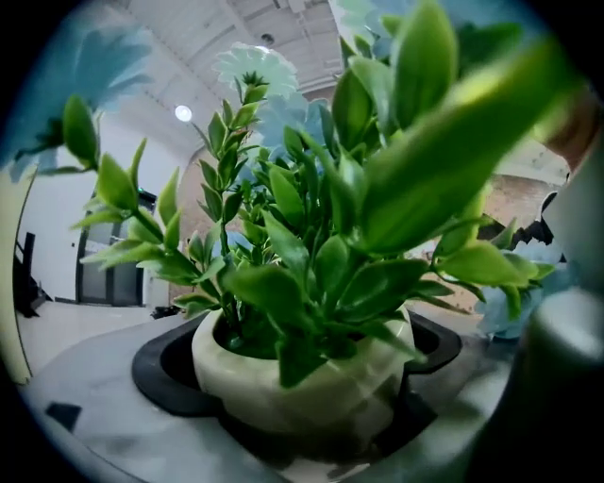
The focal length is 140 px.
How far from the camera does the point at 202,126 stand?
12.795 feet
